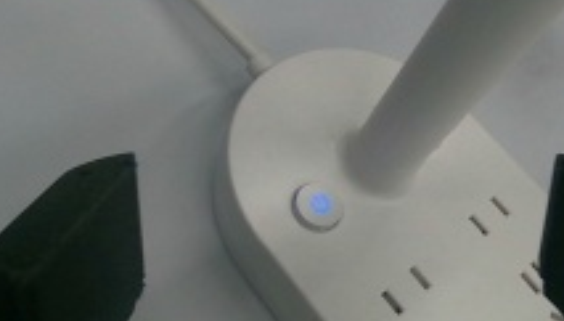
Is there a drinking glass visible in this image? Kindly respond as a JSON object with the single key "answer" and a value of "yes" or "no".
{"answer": "no"}
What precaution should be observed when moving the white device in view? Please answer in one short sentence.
Move it gently and avoid pulling on the attached cord or poking anything into the slots.
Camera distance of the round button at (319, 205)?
In this image, the depth of the round button at (319, 205) is roughly 0.177 m.
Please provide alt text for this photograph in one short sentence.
A white device with slots, a glowing button and an upright post rests on a pale surface between two dark gripper fingers.
